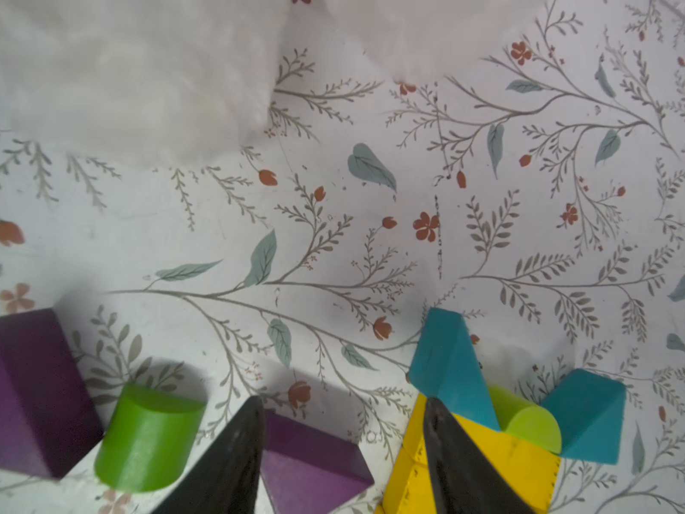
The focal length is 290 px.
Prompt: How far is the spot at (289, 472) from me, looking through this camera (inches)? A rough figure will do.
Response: 5

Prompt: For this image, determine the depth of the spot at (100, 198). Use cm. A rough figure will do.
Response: 13

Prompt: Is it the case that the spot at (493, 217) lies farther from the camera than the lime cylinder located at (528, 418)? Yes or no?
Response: Yes

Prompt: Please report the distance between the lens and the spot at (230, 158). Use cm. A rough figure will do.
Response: 15

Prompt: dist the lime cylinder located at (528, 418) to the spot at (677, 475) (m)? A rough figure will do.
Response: 0.17

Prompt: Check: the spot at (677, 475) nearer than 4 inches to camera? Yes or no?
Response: No

